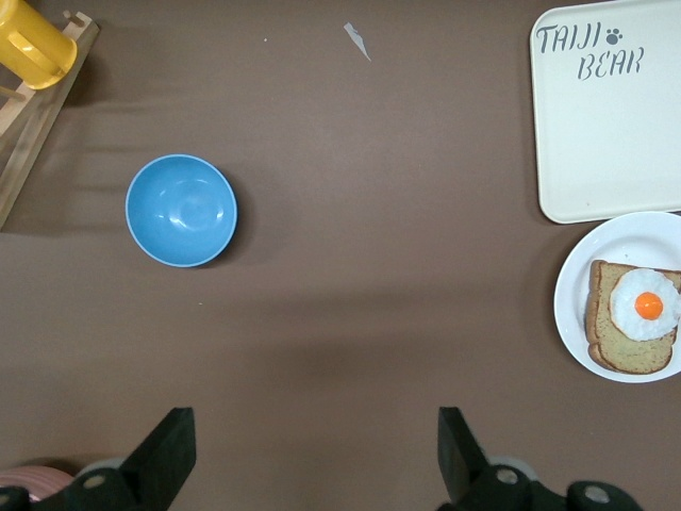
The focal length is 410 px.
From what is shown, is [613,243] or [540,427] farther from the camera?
[540,427]

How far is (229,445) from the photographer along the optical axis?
1.894ft

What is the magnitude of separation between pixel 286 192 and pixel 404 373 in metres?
0.290

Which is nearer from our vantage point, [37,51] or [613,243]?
[37,51]

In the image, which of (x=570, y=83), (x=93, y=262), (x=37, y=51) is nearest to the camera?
(x=37, y=51)

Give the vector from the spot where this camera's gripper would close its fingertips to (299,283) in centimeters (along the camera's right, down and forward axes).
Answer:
(-4.9, -3.1, 38.6)

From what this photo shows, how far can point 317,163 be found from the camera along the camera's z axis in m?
0.532

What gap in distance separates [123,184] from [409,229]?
0.379 metres

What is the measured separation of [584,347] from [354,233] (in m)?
0.335

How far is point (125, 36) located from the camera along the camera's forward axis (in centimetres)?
51.8

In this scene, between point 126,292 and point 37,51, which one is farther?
point 126,292

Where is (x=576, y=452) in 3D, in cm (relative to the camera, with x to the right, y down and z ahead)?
(32.5, 27.0, 57.2)

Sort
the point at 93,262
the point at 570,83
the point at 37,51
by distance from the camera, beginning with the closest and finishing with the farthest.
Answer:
the point at 37,51
the point at 570,83
the point at 93,262

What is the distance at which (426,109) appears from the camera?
523 millimetres

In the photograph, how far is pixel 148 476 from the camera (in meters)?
0.115

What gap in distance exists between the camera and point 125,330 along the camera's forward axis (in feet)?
1.841

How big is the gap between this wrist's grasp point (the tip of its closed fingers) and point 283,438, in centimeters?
45.7

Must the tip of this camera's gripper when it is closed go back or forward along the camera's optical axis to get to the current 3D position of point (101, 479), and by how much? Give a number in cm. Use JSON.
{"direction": "back", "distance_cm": 6.1}

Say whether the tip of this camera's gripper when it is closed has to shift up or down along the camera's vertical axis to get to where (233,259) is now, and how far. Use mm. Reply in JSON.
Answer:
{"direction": "up", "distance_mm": 64}

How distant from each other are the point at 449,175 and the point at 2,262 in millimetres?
609

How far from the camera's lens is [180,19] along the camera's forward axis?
51.4 centimetres

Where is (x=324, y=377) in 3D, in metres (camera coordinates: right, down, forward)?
(-0.027, 0.160, 0.564)

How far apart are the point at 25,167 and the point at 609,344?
78.1 cm

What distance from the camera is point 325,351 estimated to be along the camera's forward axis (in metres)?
0.560

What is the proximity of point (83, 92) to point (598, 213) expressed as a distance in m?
0.684

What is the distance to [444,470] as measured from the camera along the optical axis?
0.461 feet

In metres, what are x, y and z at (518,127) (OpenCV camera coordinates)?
(0.224, -0.170, 0.524)
